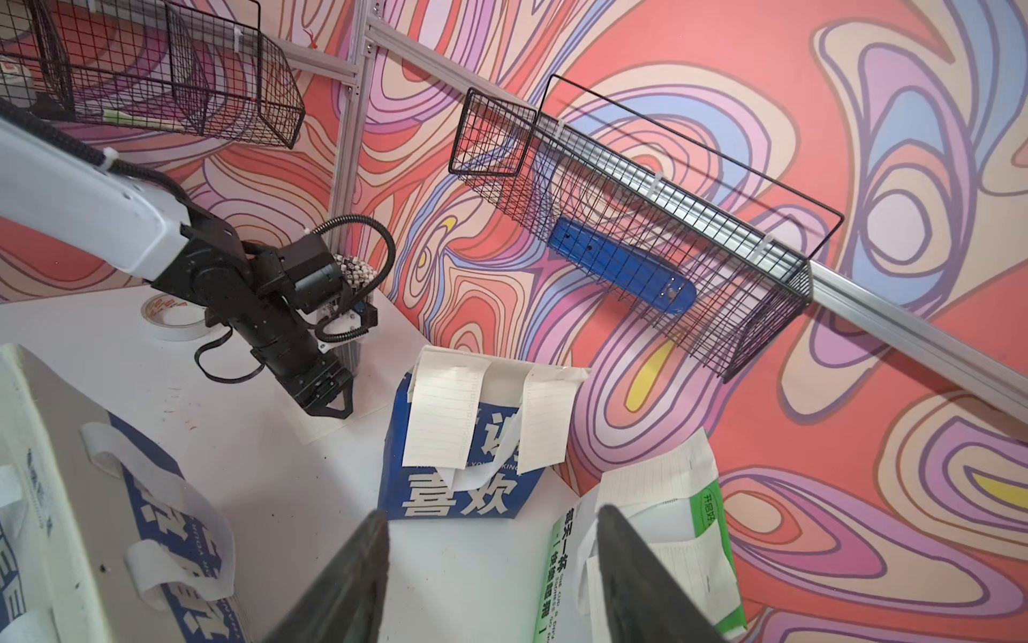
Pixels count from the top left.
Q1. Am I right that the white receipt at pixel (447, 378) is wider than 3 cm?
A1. Yes

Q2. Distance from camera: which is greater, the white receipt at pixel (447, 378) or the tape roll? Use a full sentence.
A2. For the white receipt at pixel (447, 378) versus the tape roll, the deeper object is the tape roll.

